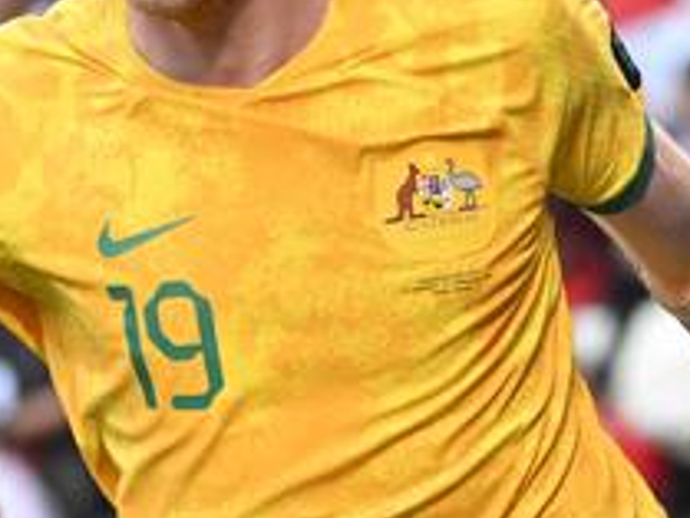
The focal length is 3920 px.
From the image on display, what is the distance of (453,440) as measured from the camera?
4.77 m

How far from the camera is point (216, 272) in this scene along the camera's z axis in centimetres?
471

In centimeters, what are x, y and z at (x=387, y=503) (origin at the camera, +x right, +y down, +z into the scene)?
(5, 29, 474)

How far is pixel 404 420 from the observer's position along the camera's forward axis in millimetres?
4747

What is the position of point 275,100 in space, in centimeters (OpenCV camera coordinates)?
(-8, -19, 478)

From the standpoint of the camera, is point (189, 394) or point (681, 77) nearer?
point (189, 394)

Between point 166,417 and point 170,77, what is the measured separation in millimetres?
417

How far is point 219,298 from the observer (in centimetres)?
471

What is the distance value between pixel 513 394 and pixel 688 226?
0.41 metres

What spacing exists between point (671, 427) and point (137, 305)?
736 centimetres

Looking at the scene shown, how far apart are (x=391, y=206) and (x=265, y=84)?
0.21 m

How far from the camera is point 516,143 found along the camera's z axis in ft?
15.9

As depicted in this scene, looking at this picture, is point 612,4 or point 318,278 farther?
point 612,4

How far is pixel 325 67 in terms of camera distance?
15.8ft

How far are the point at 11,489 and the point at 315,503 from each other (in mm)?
7491

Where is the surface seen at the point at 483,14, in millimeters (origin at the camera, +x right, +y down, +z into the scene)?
(172, -302, 4853)

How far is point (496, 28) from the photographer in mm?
4846

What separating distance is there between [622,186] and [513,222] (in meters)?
0.22

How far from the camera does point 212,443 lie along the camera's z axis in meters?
4.75

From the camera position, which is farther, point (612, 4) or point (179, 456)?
point (612, 4)

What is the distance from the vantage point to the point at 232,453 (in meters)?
4.75
